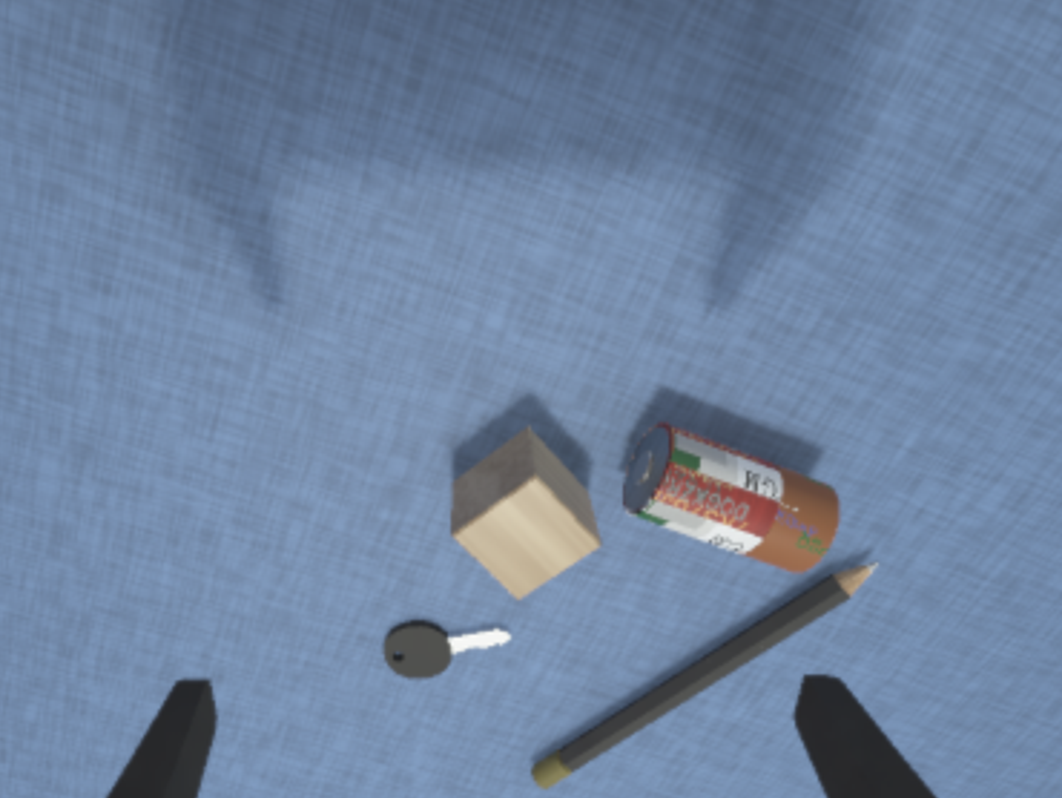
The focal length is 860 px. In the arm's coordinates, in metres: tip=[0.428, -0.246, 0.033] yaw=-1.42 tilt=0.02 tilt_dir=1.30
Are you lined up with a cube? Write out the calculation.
Cube: pixel (523, 515)
Spot straight below the gripper: (487, 431)
Error right in the picture ~ 0.009 m
Error up in the picture ~ -0.010 m
Picture right, in the arm's axes = (cos(yaw), sin(yaw)) = (cos(-1.42), sin(-1.42)) = (0.150, -0.989)
Picture up, in the arm's axes = (-sin(yaw), cos(yaw)) = (0.989, 0.150)
Move = error right * picture right + error up * picture up = 0.009 * (0.150, -0.989) + (-0.010) * (0.989, 0.150) = (-0.009, -0.010) m
Target = tip + move = (0.428, -0.246) + (-0.009, -0.010) = (0.419, -0.256) m
Length of the move = sqrt((-0.009)**2 + (-0.010)**2) = 0.013 m
Lined up (within 0.02 m)? 0.013 < 0.02, so yes
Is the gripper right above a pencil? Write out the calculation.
Pencil: pixel (701, 673)
Spot straight below the gripper: (487, 431)
Error right in the picture ~ 0.068 m
Error up in the picture ~ -0.082 m
Picture right, in the arm's axes = (cos(yaw), sin(yaw)) = (cos(-1.42), sin(-1.42)) = (0.150, -0.989)
Picture up, in the arm's axes = (-sin(yaw), cos(yaw)) = (0.989, 0.150)
Move = error right * picture right + error up * picture up = 0.068 * (0.150, -0.989) + (-0.082) * (0.989, 0.150) = (-0.071, -0.080) m
Target = tip + move = (0.428, -0.246) + (-0.071, -0.080) = (0.357, -0.326) m
Length of the move = sqrt((-0.071)**2 + (-0.080)**2) = 0.107 m
Lined up (within 0.02 m)? 0.107 >= 0.02, so no
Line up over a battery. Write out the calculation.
Battery: pixel (730, 498)
Spot straight below the gripper: (487, 431)
Error right in the picture ~ 0.062 m
Error up in the picture ~ -0.007 m
Picture right, in the arm's axes = (cos(yaw), sin(yaw)) = (cos(-1.42), sin(-1.42)) = (0.150, -0.989)
Picture up, in the arm's axes = (-sin(yaw), cos(yaw)) = (0.989, 0.150)
Move = error right * picture right + error up * picture up = 0.062 * (0.150, -0.989) + (-0.007) * (0.989, 0.150) = (0.002, -0.062) m
Target = tip + move = (0.428, -0.246) + (0.002, -0.062) = (0.430, -0.308) m
Length of the move = sqrt(0.002**2 + (-0.062)**2) = 0.062 m
Lined up before moving (within 0.02 m)? 0.062 >= 0.02, so no
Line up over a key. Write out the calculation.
Key: pixel (431, 647)
Spot straight below the gripper: (487, 431)
Error right in the picture ~ -0.017 m
Error up in the picture ~ -0.075 m
Picture right, in the arm's axes = (cos(yaw), sin(yaw)) = (cos(-1.42), sin(-1.42)) = (0.150, -0.989)
Picture up, in the arm's axes = (-sin(yaw), cos(yaw)) = (0.989, 0.150)
Move = error right * picture right + error up * picture up = -0.017 * (0.150, -0.989) + (-0.075) * (0.989, 0.150) = (-0.077, 0.006) m
Target = tip + move = (0.428, -0.246) + (-0.077, 0.006) = (0.351, -0.240) m
Length of the move = sqrt((-0.077)**2 + 0.006**2) = 0.077 m
Lined up before moving (within 0.02 m)? 0.077 >= 0.02, so no
